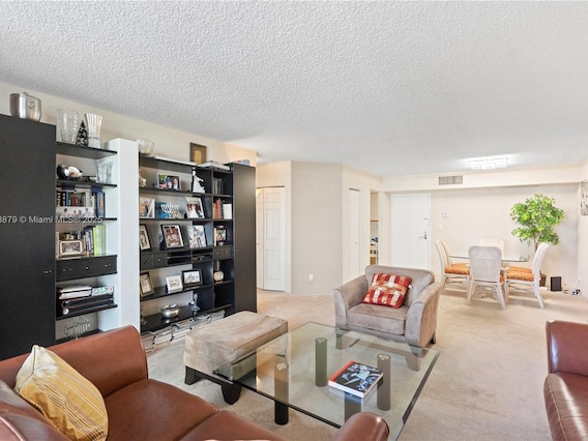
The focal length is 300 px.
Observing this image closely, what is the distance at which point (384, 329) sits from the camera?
2834mm

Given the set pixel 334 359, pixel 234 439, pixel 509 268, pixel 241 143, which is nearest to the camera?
pixel 234 439

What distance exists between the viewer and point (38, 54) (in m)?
2.07

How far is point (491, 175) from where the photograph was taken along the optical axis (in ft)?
20.5

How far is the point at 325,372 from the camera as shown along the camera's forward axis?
6.60 ft

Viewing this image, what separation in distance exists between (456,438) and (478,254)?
331 centimetres

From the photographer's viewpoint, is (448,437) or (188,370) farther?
(188,370)

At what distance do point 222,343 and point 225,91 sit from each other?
6.69ft

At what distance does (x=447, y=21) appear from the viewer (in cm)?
164

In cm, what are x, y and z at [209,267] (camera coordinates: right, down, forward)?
(-106, 59, 385)

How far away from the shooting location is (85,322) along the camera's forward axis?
298 cm

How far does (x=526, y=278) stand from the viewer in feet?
14.9

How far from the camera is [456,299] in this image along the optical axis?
4863mm

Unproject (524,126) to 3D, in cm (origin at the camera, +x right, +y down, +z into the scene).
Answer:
(262, -107, 340)

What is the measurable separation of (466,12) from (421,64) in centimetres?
53

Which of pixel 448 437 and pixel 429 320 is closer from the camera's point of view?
pixel 448 437

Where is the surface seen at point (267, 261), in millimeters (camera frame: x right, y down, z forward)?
(-490, 764, 5713)

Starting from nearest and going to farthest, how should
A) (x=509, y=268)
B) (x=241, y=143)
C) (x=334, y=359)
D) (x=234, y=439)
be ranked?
(x=234, y=439), (x=334, y=359), (x=241, y=143), (x=509, y=268)

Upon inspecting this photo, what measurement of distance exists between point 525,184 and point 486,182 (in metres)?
0.68

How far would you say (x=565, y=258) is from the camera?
5.81 metres

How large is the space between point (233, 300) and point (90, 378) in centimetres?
249

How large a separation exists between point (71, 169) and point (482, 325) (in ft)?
15.4
